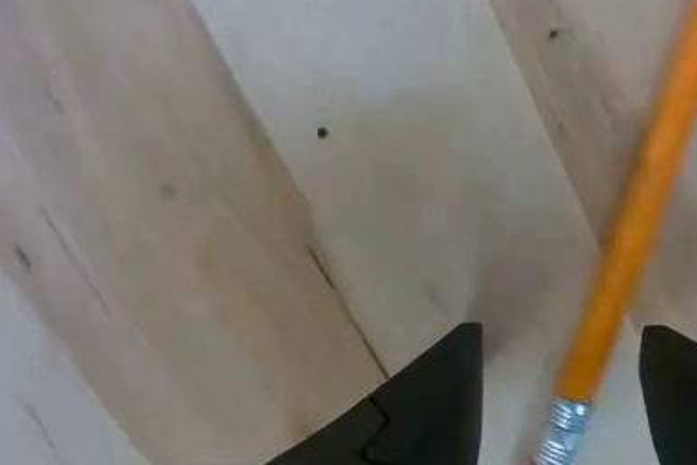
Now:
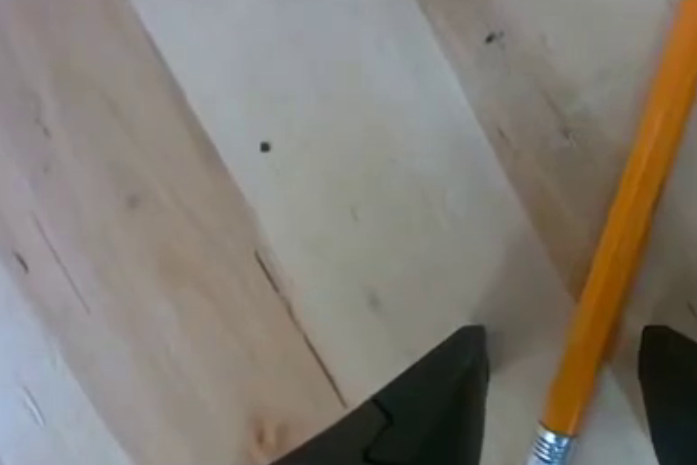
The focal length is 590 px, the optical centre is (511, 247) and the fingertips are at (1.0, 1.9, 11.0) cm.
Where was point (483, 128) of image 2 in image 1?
[544, 121]
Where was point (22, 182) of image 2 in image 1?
[31, 176]
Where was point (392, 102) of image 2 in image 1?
[458, 92]
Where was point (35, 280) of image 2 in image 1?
[40, 278]
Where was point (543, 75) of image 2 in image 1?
[598, 70]
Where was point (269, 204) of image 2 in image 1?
[324, 192]
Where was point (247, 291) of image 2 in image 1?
[298, 286]
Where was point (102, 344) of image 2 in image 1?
[123, 344]
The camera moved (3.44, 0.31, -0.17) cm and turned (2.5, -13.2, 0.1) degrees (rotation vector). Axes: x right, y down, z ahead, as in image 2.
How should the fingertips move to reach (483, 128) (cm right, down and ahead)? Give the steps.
In image 1: (544, 121)
Lens distortion: small
Corrected for the turn = (544, 121) rotated by (-2.5, 13.2, -0.1) degrees = (684, 143)
Disparity in x = 684 - 483 = 201 px
Pixels from centre = 684 - 511 = 173 px
Depth = (focal length * move right - pixels from centre * move ahead) / disparity = (590 * 3.44 - 173 * (-0.17)) / 201 = (2029.6 - (-29.41)) / 201 = 2059.01 / 201 = 10.2 cm
Right of the camera = (x - centre x) * depth / focal length = (483 - 511) * 10.2 / 590 = -0.5 cm
Down from the camera = (y - centre y) * depth / focal length = (128 - 247) * 10.2 / 590 = -2.1 cm
From the fingertips = (right, down, depth) - fingertips = (-0.5, -2.1, 10.2) - (1.0, 1.9, 11.0) = (-1.5, -4.0, -0.8) cm
If I closed now, would that point be between the fingertips? no
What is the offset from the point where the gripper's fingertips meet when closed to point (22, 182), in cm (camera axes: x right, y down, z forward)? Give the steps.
In image 1: (31, 176)
Lens distortion: small
Corrected for the turn = (31, 176) rotated by (-2.5, 13.2, -0.1) degrees = (225, 211)
Disparity in x = 225 - 22 = 203 px
Pixels from centre = 225 - 511 = -286 px
Depth = (focal length * move right - pixels from centre * move ahead) / disparity = (590 * 3.44 - (-286) * (-0.17)) / 203 = (2029.6 - 48.62) / 203 = 1980.98 / 203 = 9.8 cm
Right of the camera = (x - centre x) * depth / focal length = (22 - 511) * 9.8 / 590 = -8.1 cm
Down from the camera = (y - centre y) * depth / focal length = (182 - 247) * 9.8 / 590 = -1.1 cm
From the fingertips = (right, down, depth) - fingertips = (-8.1, -1.1, 9.8) - (1.0, 1.9, 11.0) = (-9.1, -3.0, -1.2) cm
If I closed now, would that point be between the fingertips? no
